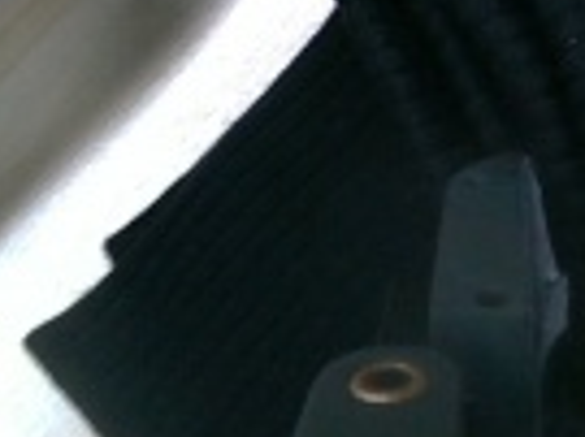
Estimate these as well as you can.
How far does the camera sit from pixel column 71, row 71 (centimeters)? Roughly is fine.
Roughly 16cm.

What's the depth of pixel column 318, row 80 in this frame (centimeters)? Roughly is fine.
16cm or so.

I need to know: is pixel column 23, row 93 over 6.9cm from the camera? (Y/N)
Y

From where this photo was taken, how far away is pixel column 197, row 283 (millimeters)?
It's 154mm away.

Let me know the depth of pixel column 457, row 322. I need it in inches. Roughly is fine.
It's about 3in away.

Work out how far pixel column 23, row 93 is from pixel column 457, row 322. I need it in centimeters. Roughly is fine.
Somewhere around 11cm.

